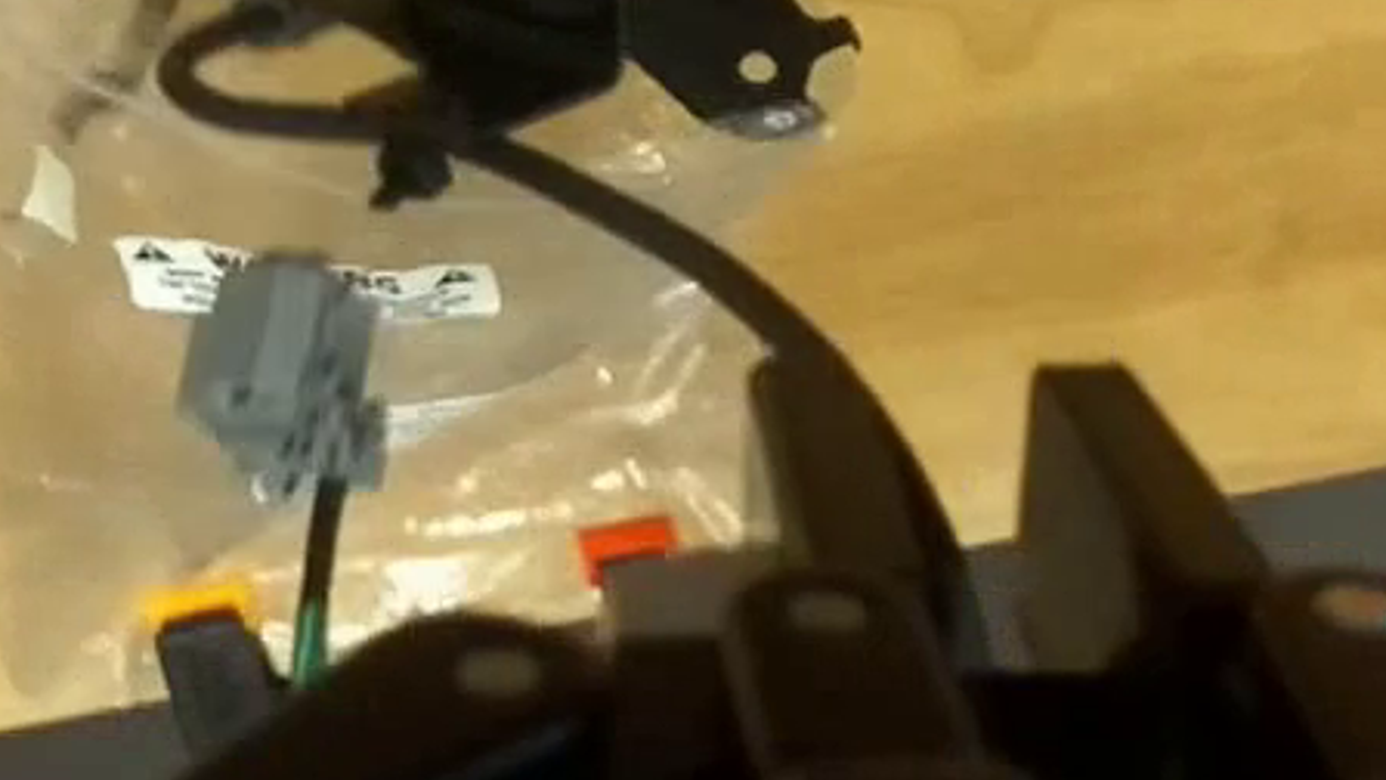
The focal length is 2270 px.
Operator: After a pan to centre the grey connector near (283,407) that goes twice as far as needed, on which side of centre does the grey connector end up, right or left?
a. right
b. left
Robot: a.
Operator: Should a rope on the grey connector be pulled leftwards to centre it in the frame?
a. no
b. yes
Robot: a.
